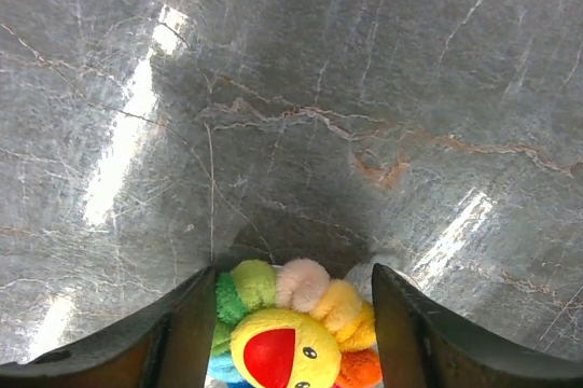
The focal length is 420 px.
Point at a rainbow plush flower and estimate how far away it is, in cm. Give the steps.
Pixel: (294, 352)
Opposite edges: (215, 332), (371, 346)
Span in pixels = sqrt((371 - 215)**2 + (346 - 332)**2) = 157 px
True span ~ 5.3 cm
Depth = focal length * true span / span in pixels = 420 * 5.3 / 157 = 14.2 cm
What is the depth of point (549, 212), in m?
0.15
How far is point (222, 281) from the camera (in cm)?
14.0
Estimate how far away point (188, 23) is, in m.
0.11
